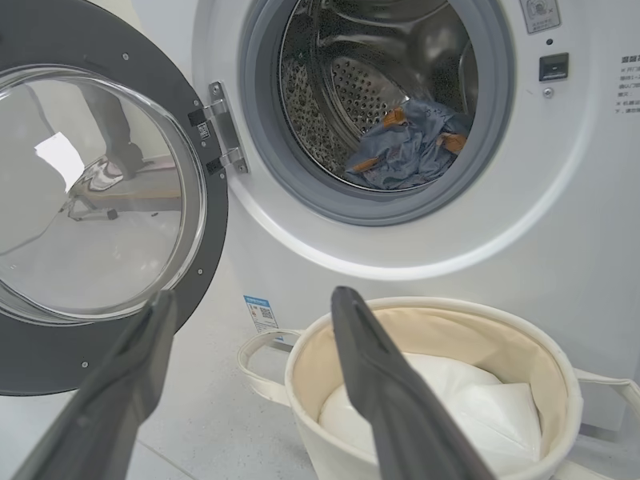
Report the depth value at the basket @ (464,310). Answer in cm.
Maybe 53.8 centimetres.
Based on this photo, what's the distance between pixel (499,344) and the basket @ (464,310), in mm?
Close to 56 millimetres.
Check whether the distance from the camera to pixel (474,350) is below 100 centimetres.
yes
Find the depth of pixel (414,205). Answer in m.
Roughly 0.524 metres.
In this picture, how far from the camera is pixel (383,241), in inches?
Roughly 22.8 inches.
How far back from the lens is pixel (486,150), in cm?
Depth: 44.6 centimetres.
